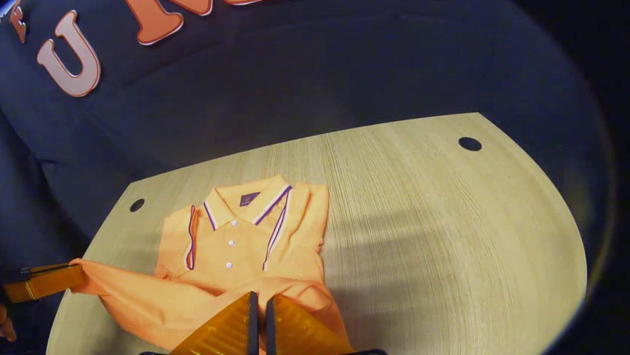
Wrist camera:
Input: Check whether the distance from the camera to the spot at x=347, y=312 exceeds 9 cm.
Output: yes
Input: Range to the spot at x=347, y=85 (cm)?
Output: roughly 46.1 cm
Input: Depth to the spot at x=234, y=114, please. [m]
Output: roughly 0.497 m
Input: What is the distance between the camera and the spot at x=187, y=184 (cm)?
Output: roughly 51.8 cm
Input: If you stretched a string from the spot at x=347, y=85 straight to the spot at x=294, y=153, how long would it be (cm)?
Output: roughly 20.7 cm
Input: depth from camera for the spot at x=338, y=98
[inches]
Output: roughly 19.1 in
